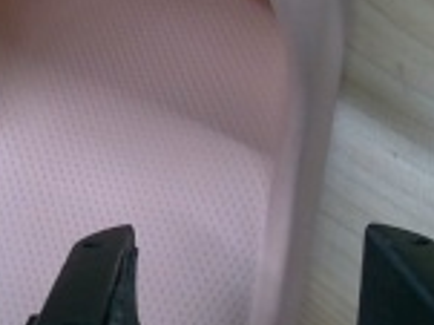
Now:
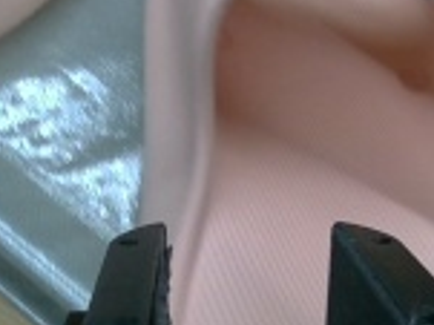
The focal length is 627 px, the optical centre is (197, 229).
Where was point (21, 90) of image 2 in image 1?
out of view
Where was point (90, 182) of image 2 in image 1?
out of view
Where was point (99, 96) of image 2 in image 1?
out of view
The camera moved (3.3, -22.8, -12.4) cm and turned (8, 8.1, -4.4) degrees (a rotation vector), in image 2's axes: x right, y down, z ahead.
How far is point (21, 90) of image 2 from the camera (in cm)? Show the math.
Same point in image 1: out of view, so can't triangulate
Depth by eye ~ 19.9 cm
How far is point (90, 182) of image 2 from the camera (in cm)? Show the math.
Same point in image 1: out of view, so can't triangulate
Depth by eye ~ 19.1 cm
